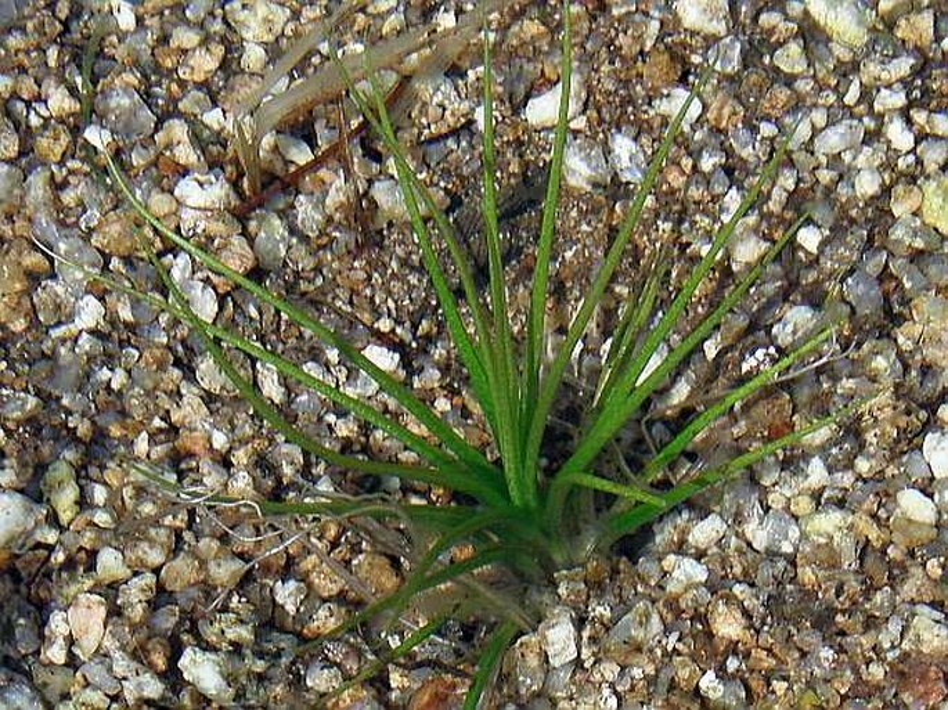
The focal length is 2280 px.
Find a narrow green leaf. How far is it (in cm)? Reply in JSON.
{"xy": [604, 280], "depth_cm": 18.6}
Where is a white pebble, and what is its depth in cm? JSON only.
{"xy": [551, 103], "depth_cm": 21.5}
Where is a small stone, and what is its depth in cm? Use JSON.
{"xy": [87, 623], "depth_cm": 19.4}
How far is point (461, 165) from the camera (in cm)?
21.5
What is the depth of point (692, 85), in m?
0.215
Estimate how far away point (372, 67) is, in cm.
21.7
